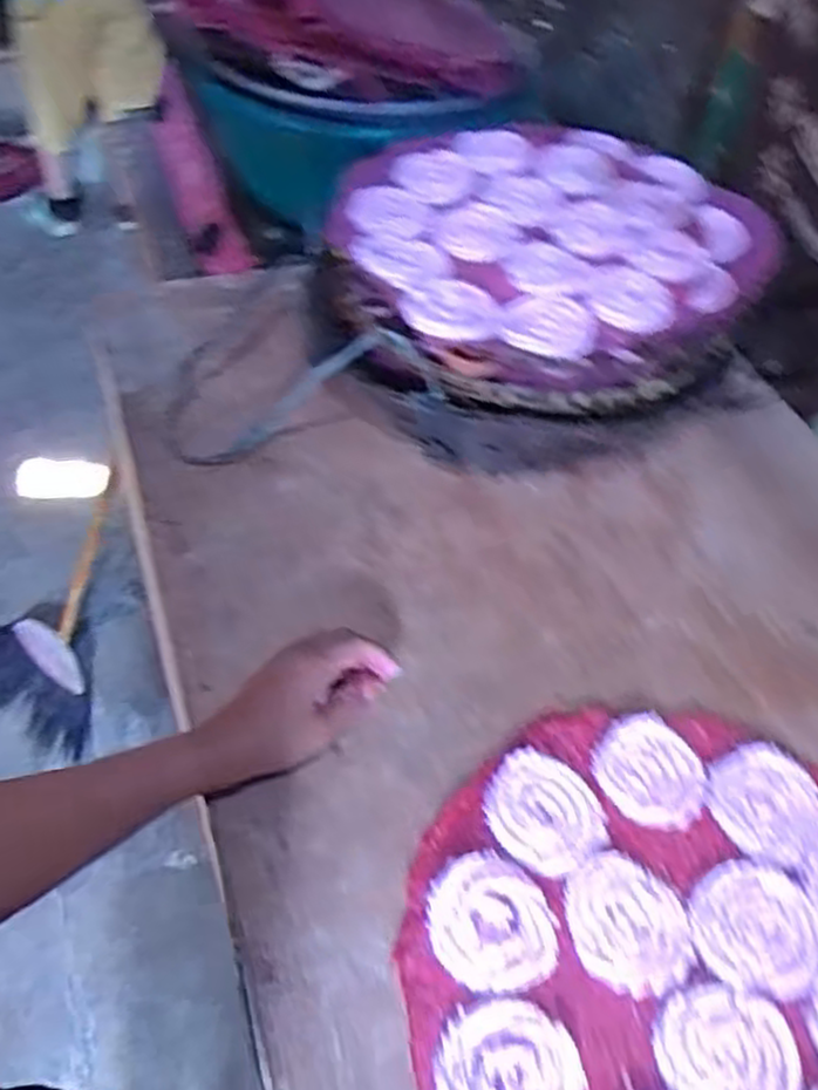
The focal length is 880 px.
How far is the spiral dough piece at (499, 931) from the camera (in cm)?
53.4
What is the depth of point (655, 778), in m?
0.605
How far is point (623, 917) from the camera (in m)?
0.537
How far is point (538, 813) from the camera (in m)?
0.582
